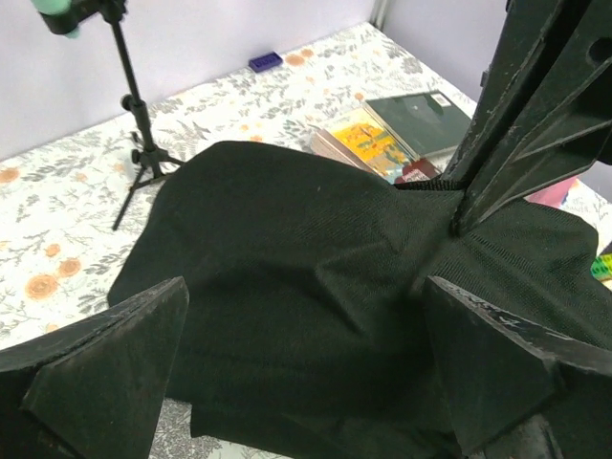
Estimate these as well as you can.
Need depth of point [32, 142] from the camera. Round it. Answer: 65 cm.
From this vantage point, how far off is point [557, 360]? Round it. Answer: 7 cm.
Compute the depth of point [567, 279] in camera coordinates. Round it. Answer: 18 cm.
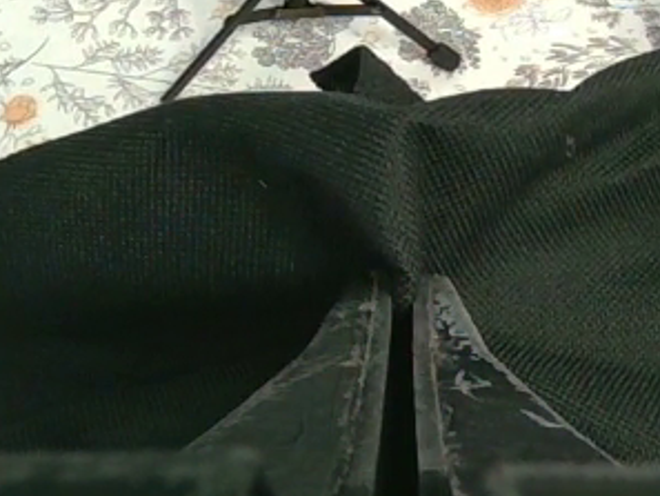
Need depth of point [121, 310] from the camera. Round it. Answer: 15 cm.
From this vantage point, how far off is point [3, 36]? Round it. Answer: 60 cm.
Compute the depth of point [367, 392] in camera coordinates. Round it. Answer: 10 cm.
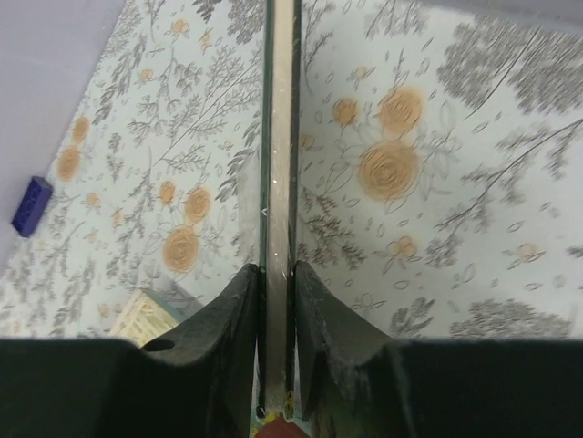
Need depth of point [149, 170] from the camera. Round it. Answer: 37 cm.
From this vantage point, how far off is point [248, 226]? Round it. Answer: 31 cm.
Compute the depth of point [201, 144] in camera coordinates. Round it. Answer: 34 cm.
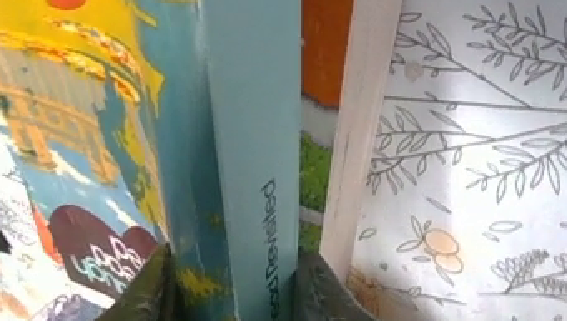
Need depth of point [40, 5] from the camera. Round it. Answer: 14 cm.
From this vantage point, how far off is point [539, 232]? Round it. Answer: 18 cm.
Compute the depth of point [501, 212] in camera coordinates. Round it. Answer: 19 cm.
